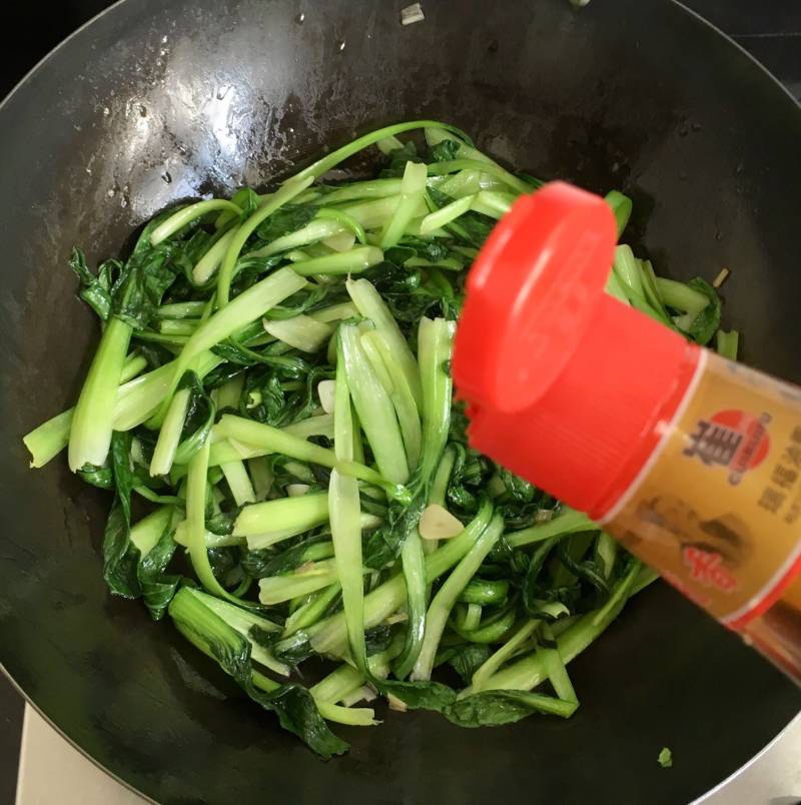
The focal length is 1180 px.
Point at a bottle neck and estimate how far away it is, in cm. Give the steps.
Location: (652, 437)
Edge pixels: (600, 523), (704, 350)
Apparent size = sqrt((704 - 600)^2 + (523 - 350)^2) = 202 px
True size ≈ 3.4 cm
Depth = focal length * true size / apparent size = 1180 * 3.4 / 202 = 19.9 cm
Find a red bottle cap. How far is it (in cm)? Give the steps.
Location: (564, 353)
Edge pixels: (531, 197), (600, 516)
Apparent size = sqrt((600 - 531)^2 + (516 - 197)^2) = 326 px
True size ≈ 5.4 cm
Depth = focal length * true size / apparent size = 1180 * 5.4 / 326 = 19.5 cm
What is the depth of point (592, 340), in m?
0.20
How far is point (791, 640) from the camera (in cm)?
22.4
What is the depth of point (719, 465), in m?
0.20
